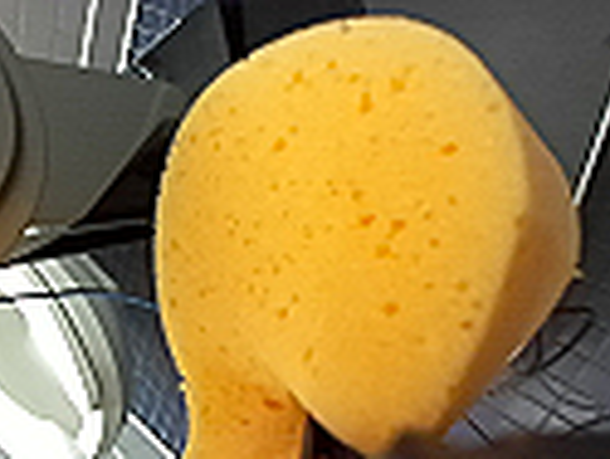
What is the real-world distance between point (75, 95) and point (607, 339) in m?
0.73

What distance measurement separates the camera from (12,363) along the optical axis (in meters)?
0.84

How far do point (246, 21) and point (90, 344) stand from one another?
21.28 inches

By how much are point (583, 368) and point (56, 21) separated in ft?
4.36

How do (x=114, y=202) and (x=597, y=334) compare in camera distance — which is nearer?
(x=114, y=202)

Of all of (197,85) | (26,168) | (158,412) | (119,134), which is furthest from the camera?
(158,412)

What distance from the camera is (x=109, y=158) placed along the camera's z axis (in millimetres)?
190

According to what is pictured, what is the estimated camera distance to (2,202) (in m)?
0.12

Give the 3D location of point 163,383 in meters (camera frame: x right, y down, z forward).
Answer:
(-0.391, 0.425, 1.148)

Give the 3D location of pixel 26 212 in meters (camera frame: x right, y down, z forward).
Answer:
(-0.089, -0.006, 0.131)

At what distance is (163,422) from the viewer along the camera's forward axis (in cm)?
117.0

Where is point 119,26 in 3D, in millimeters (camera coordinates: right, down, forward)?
(-477, -521, 1067)

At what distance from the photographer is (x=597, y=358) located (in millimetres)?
638

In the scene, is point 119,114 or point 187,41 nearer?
point 119,114

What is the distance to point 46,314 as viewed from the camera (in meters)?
0.62

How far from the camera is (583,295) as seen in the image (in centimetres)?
63.3

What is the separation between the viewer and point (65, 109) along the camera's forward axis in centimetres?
17.2

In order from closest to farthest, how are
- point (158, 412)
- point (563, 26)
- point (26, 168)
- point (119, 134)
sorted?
point (26, 168)
point (119, 134)
point (563, 26)
point (158, 412)

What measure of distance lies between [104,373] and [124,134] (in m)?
0.56

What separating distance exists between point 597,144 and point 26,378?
1004mm

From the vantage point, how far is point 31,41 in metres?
1.01

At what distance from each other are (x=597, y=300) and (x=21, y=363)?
3.419 feet

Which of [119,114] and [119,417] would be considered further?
[119,417]
